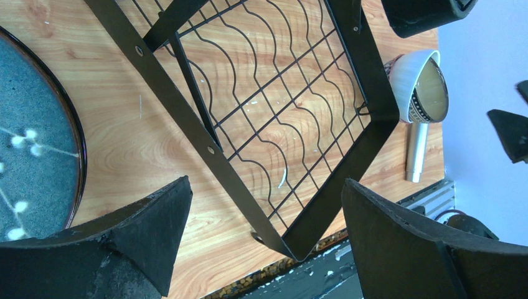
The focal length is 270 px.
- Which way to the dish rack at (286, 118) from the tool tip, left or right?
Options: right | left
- right
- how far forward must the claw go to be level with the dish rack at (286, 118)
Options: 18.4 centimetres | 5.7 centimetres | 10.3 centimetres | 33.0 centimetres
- 18.4 centimetres
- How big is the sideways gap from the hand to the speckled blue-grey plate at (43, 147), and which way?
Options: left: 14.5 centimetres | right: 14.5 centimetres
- left: 14.5 centimetres
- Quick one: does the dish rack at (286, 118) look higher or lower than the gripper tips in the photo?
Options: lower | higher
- higher
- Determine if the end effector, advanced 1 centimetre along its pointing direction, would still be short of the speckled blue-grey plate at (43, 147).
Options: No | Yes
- Yes
